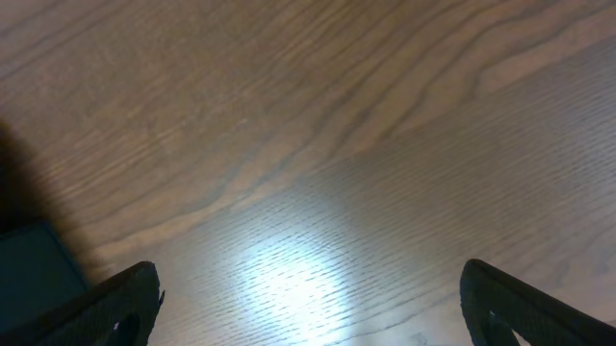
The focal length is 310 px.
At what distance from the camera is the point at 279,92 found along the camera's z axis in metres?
0.253

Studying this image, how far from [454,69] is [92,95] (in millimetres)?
302

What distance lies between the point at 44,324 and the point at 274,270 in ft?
0.785

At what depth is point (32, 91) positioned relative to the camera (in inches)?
10.93

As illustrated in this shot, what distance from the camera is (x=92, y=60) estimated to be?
0.264 m

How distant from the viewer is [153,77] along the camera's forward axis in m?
0.262

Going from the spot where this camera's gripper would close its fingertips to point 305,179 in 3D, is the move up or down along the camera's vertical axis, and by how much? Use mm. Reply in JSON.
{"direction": "up", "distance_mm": 28}

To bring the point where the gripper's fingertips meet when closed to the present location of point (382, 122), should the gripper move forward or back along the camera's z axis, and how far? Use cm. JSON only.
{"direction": "forward", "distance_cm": 15.4}

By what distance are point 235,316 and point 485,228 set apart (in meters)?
0.246

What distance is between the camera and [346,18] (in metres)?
0.234

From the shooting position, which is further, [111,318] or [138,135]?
[138,135]

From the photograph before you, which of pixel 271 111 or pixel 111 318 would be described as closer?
pixel 111 318

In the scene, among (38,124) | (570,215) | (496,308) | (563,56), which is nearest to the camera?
(496,308)

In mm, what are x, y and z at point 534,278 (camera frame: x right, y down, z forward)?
(196, 91, 264)

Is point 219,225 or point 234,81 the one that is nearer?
point 234,81

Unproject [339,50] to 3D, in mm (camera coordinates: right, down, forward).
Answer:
(26, -94, 240)

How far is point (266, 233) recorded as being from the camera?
11.18 inches

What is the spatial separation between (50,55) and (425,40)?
0.313 m

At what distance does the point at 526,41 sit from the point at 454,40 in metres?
0.050

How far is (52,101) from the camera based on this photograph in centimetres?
27.8

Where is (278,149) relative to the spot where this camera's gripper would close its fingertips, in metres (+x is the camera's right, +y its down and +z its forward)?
(-0.022, -0.054, 0.169)

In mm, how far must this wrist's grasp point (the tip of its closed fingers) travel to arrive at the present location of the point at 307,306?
223

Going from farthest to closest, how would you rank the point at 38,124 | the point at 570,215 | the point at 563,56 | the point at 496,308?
the point at 38,124, the point at 570,215, the point at 563,56, the point at 496,308

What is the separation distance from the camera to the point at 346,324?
29.7 centimetres

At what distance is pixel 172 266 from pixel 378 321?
0.672ft

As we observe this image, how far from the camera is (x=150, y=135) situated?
27.4cm

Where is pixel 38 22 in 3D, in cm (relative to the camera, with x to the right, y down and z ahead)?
(-22.6, -12.6, 26.2)
